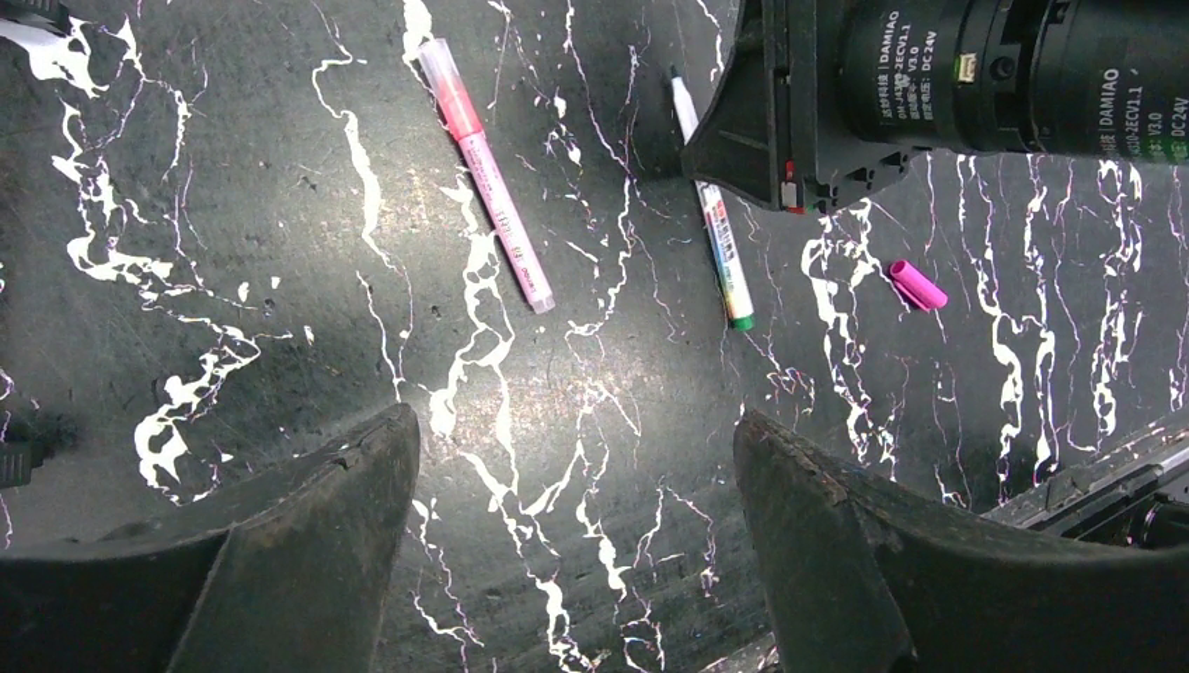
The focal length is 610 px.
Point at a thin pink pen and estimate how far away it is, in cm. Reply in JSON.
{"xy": [439, 69], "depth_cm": 24.4}
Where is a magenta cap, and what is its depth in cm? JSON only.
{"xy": [923, 293], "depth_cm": 36.0}
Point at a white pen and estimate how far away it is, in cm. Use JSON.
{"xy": [741, 311], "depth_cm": 31.6}
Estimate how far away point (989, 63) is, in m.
0.15
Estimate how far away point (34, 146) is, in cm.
20.5
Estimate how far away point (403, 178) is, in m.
0.25
